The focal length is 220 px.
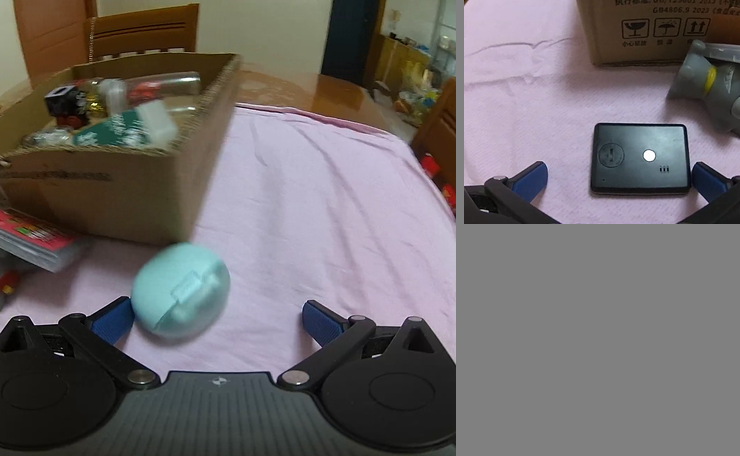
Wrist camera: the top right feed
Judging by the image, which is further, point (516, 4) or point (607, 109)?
point (516, 4)

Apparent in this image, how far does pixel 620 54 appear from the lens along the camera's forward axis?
0.179 metres

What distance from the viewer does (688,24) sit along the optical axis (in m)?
0.148

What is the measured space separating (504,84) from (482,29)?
0.112m

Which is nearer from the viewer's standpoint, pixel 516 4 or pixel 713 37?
pixel 713 37

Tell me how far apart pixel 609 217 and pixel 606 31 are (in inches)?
5.11

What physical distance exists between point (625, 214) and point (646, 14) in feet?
0.445

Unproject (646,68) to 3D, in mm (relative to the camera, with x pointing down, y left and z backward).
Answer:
(-38, -39, -188)

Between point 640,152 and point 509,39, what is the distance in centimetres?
18.5

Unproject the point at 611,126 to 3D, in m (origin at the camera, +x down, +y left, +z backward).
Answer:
(0.010, -0.007, -0.158)

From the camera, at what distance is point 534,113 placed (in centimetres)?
17.7

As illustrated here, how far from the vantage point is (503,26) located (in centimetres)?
23.9

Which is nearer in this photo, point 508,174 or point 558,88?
point 508,174

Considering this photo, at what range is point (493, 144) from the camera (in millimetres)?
166

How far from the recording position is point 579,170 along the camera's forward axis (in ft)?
0.499

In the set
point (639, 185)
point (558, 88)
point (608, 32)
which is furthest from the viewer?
point (558, 88)

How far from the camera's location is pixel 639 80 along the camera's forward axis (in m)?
0.183

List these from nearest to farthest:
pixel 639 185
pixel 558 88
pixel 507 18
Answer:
pixel 639 185 < pixel 558 88 < pixel 507 18

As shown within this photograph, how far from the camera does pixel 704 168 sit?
11.9 centimetres

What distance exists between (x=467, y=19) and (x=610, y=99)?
0.841ft

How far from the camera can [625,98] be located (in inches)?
6.94

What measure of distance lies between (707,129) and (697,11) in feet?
0.293

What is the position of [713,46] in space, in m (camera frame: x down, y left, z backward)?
(-0.048, -0.081, -0.145)
